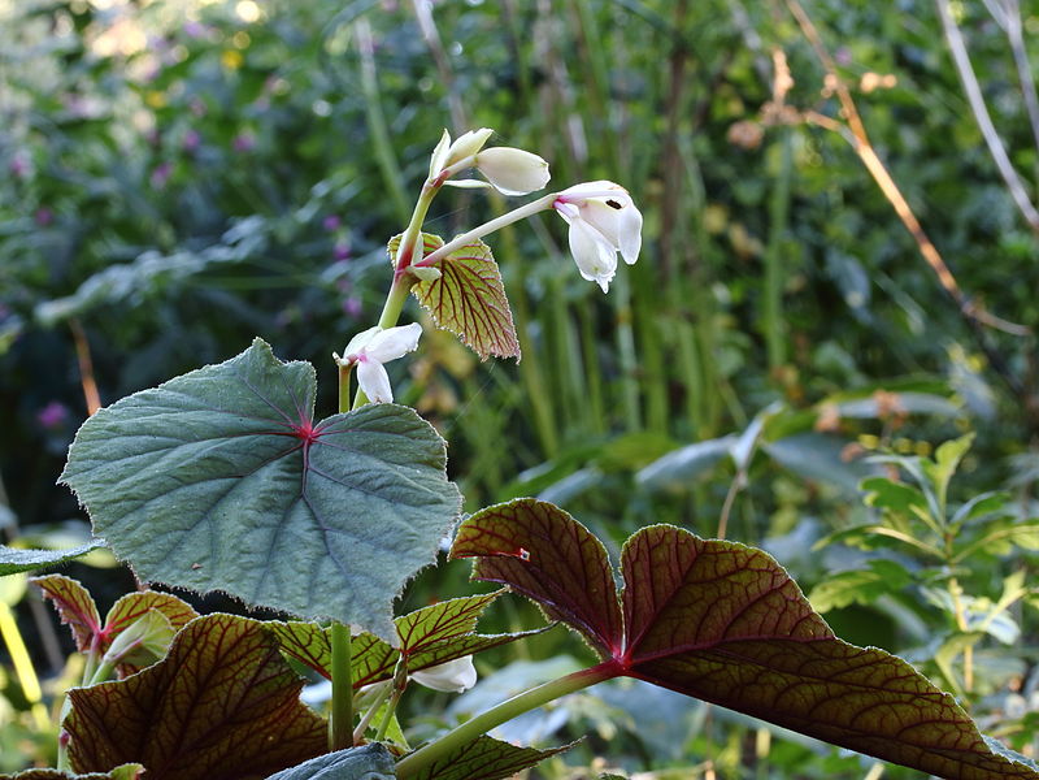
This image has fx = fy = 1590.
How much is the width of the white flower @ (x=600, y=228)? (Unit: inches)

0.7 in

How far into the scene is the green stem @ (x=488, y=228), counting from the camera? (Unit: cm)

39.1 cm

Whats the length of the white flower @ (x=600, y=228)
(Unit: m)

0.028 m

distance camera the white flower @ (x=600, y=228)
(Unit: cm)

41.3 cm

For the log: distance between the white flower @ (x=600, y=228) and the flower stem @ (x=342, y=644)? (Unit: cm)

12.6 cm

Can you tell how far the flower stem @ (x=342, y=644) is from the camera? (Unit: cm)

37.1 cm

